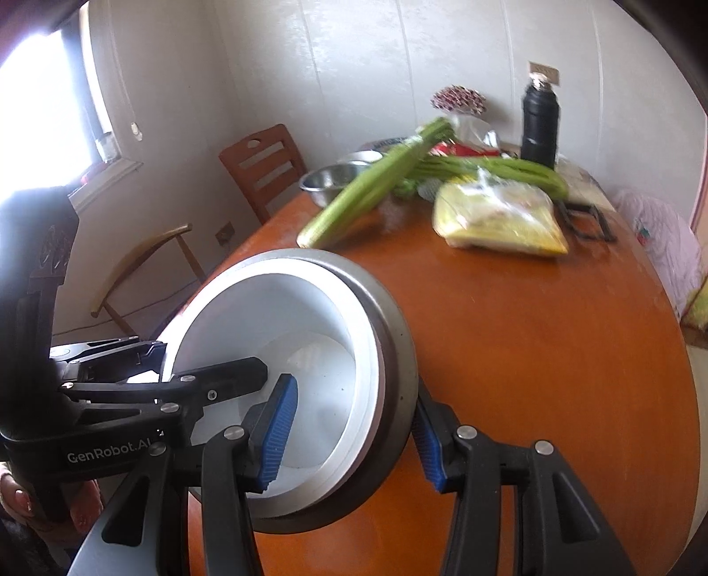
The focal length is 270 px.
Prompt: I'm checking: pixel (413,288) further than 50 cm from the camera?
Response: No.

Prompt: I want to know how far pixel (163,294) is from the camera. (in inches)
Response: 36.1

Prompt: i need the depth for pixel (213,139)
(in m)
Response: 0.977

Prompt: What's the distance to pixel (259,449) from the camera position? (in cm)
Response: 6.9

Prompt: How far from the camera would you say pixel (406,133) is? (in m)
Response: 0.934

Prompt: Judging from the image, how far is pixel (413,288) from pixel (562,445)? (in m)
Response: 0.257

